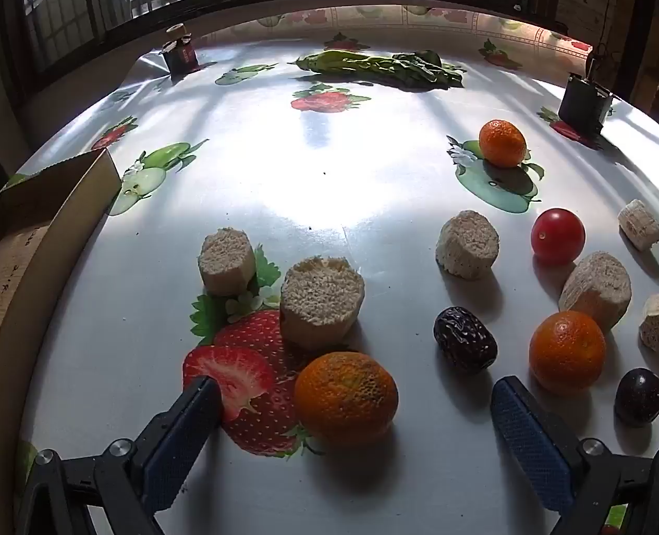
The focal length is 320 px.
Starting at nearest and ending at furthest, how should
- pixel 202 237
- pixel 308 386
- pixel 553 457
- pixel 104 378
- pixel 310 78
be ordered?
pixel 553 457
pixel 308 386
pixel 104 378
pixel 202 237
pixel 310 78

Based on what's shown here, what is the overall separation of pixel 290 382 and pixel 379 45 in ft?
1.754

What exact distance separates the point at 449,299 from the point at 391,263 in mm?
31

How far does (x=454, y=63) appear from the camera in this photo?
37.6 centimetres

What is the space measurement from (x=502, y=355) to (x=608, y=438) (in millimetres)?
65

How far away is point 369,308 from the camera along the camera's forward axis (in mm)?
131

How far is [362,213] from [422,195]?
0.038 metres

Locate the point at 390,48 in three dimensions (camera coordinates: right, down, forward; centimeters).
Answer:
(9.0, -35.7, 42.6)

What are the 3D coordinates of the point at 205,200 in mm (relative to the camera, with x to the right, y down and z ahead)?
(-77, -42, 186)

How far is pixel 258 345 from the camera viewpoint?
12.4 centimetres

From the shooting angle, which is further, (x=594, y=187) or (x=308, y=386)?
(x=594, y=187)

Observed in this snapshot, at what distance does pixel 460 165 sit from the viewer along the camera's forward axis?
0.195 m

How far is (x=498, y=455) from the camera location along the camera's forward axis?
87 mm

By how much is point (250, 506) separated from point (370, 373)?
6.3cm

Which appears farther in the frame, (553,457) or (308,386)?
(308,386)

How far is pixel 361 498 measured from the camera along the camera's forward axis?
0.275 ft

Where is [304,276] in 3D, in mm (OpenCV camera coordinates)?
(-9, 3, 114)

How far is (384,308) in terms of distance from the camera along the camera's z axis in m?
0.130

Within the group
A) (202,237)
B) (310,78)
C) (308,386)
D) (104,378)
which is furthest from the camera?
(310,78)

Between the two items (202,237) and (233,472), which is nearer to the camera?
(233,472)

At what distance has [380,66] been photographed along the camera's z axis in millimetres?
303

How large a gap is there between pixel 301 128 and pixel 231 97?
13.9cm

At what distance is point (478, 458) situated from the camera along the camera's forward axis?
88mm
